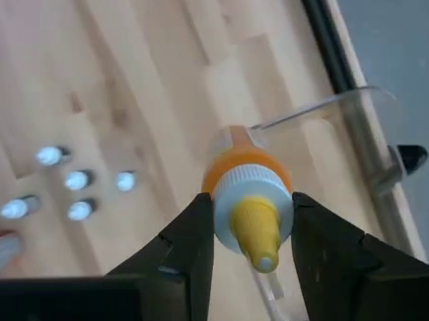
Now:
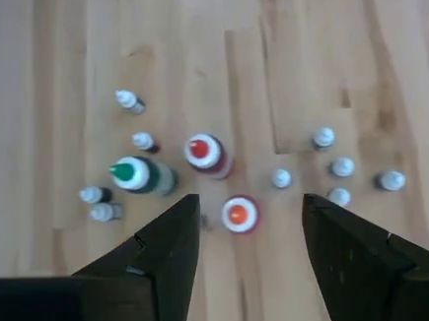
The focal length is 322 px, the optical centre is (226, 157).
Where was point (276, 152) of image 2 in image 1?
[17, 175]
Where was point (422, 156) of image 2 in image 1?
[160, 144]
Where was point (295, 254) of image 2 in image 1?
[64, 270]
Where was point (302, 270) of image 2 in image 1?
hidden
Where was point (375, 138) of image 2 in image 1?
[114, 137]
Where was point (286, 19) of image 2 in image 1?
out of view
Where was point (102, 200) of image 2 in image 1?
out of view
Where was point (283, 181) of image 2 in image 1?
[13, 214]
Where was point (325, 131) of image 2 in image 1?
[42, 153]
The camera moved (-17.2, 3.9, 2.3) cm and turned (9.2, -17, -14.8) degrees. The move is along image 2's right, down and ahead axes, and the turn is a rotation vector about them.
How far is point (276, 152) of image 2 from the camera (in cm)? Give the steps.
Same point in image 1: (17, 175)
Lens distortion: small
With the camera's turn undone = (17, 175) rotated by (-9.2, 17, 14.8) degrees = (128, 185)
Shift in x = 128 - 276 = -148 px
Pixels from centre = 128 - 226 = -98 px
Depth = (focal length * move right - pixels from centre * move ahead) / shift = (322 * (-17.2) - (-98) * 2.3) / (-148) = (-5538.4 - (-225.4)) / (-148) = -5313 / (-148) = 35.9 cm
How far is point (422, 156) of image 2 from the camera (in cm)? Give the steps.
Same point in image 1: (160, 144)
Lens distortion: small
With the camera's turn undone = (160, 144) rotated by (-9.2, 17, 14.8) degrees = (254, 192)
Shift in x = 254 - 422 = -168 px
Pixels from centre = 254 - 226 = 28 px
Depth = (focal length * move right - pixels from centre * move ahead) / shift = (322 * (-17.2) - 28 * 2.3) / (-168) = (-5538.4 - 64.4) / (-168) = -5602.8 / (-168) = 33.4 cm
